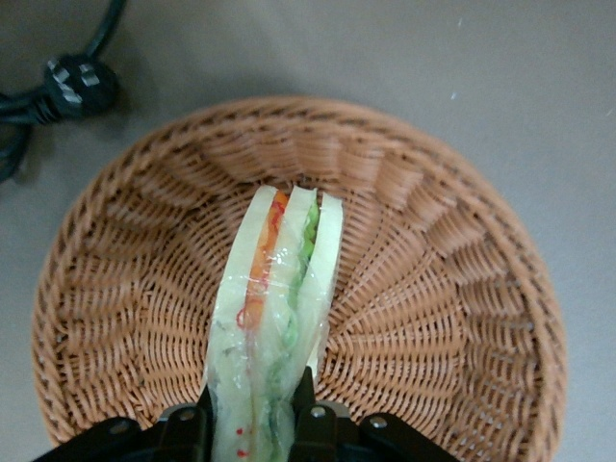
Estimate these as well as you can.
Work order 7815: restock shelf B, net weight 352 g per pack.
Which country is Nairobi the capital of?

Nairobi is the capital of Kenya.

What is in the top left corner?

It is a black cable with a thick plug-like part.

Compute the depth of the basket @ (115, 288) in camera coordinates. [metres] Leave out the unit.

0.234

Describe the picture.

A black gripper holds a clear-wrapped sandwich over a round brown woven basket on a grey surface, with a black cable nearby.

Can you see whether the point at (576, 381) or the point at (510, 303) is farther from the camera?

point at (576, 381)

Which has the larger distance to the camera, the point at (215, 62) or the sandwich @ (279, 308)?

point at (215, 62)

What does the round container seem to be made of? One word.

Wicker

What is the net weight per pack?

The net weight is 352 g per pack.

